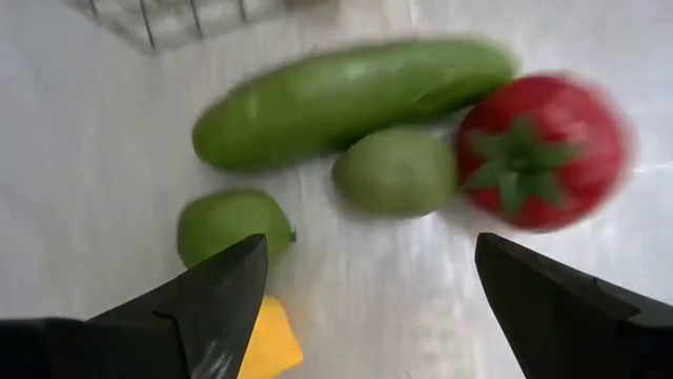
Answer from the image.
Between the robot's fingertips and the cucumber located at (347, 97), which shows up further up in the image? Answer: The cucumber located at (347, 97).
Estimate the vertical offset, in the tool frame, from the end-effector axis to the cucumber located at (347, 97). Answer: 41 mm up.
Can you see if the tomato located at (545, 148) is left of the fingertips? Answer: No.
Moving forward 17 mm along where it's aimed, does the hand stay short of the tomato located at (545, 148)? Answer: Yes.
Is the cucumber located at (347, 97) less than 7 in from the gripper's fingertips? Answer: Yes.
